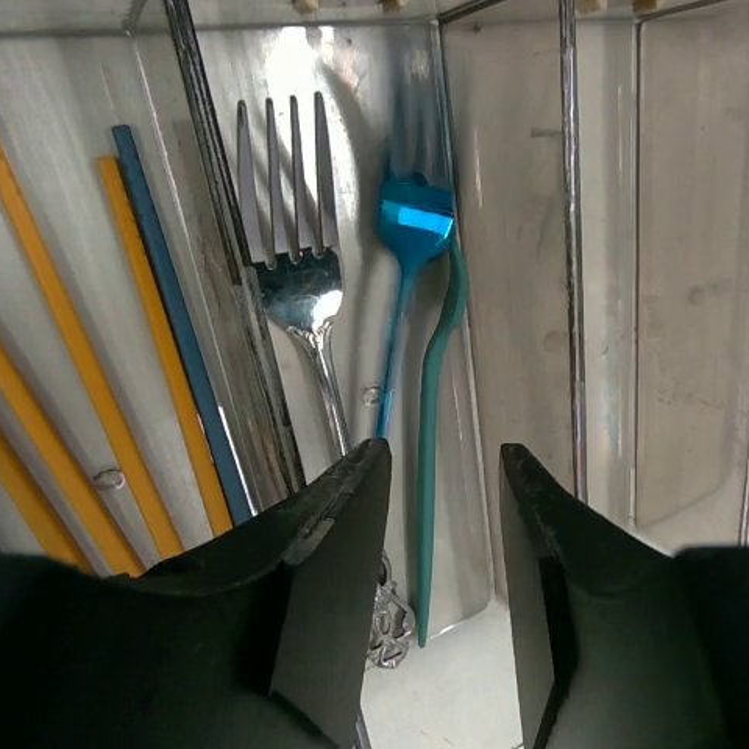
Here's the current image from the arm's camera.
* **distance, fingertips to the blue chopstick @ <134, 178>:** 10 centimetres
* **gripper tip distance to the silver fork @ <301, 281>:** 7 centimetres
